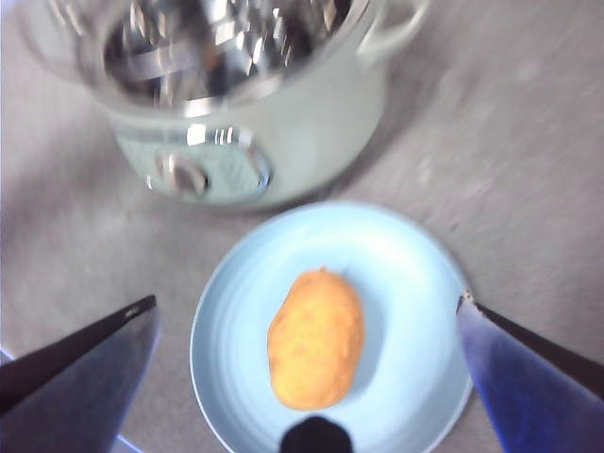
Which sits nearest the claw tips: the potato at (316, 350) or the steamer at (284, 142)?
[A] the steamer
[B] the potato
B
